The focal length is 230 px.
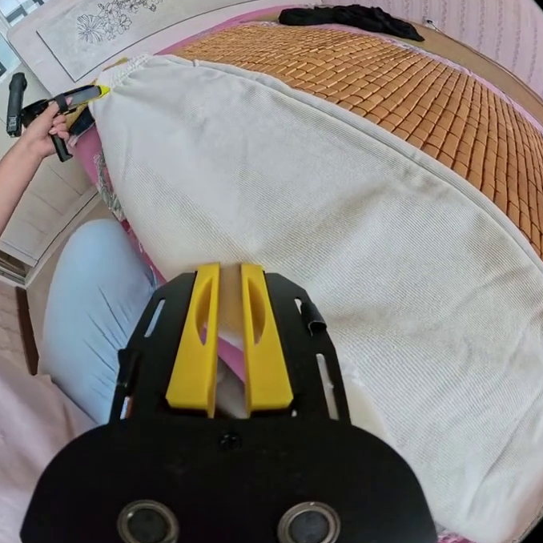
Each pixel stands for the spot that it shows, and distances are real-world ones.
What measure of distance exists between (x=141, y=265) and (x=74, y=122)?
57.9 cm

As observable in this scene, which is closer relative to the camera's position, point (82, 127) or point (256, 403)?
point (256, 403)

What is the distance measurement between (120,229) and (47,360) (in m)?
0.255

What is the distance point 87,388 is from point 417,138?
60.6 centimetres

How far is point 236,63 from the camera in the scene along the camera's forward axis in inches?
16.42

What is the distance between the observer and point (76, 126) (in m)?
0.417

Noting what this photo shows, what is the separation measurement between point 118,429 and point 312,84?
1.657 ft

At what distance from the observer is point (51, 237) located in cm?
95.8

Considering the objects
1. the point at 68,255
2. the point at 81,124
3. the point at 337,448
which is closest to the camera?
the point at 337,448

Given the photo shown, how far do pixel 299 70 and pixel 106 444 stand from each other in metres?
0.589

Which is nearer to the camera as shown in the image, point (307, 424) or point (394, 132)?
point (307, 424)

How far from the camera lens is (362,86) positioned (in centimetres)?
32.8

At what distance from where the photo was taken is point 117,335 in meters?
0.276

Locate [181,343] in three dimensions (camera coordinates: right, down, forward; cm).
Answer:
(-3.1, 2.5, 7.2)

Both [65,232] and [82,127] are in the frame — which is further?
[65,232]

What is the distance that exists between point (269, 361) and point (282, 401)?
15mm

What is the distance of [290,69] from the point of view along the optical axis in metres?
0.374

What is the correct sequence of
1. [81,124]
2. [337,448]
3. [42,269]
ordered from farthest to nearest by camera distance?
[42,269], [81,124], [337,448]

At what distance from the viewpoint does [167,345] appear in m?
0.070

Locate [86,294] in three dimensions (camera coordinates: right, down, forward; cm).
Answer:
(-26.7, 3.6, 25.6)

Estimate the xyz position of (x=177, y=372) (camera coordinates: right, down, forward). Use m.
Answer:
(-0.029, 0.032, 0.063)

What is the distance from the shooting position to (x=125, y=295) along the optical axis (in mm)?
289

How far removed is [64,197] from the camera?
2.952ft
